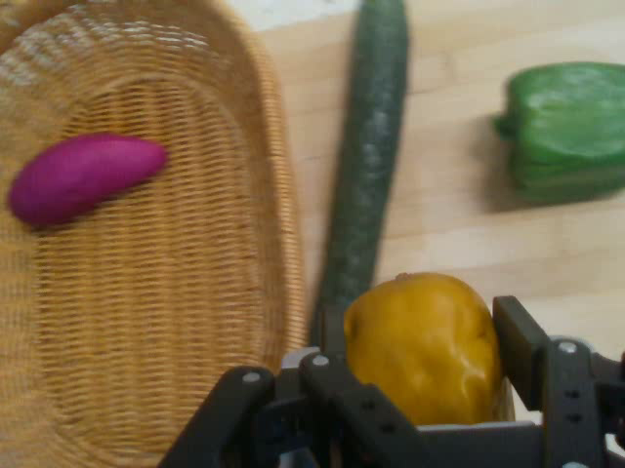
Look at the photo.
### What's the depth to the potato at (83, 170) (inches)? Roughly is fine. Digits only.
15

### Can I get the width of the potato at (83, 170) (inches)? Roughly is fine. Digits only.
2

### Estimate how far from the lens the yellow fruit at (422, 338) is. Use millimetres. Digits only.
158

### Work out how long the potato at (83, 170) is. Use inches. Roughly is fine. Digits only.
4

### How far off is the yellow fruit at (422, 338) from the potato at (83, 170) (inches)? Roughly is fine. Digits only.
12

